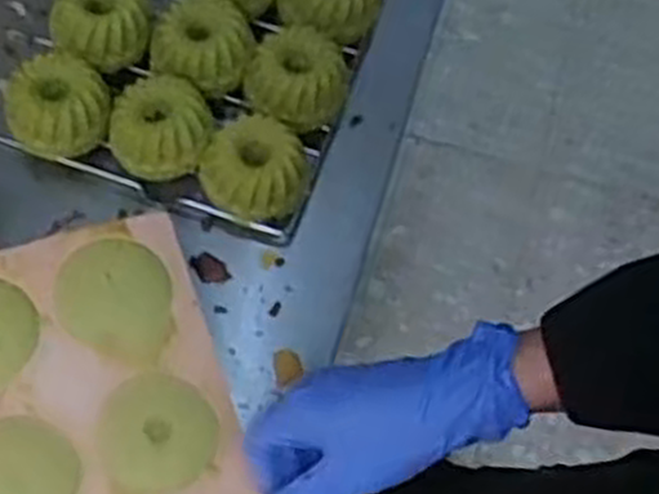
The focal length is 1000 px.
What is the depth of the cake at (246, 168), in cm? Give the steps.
Edge pixels: (197, 170), (311, 169)
Actual size ≈ 7.2 cm
Size in the image = sqrt((311 - 197)^2 + (170 - 169)^2) = 114 px
Depth = focal length * actual size / size in the image = 1000 * 7.2 / 114 = 63.2 cm
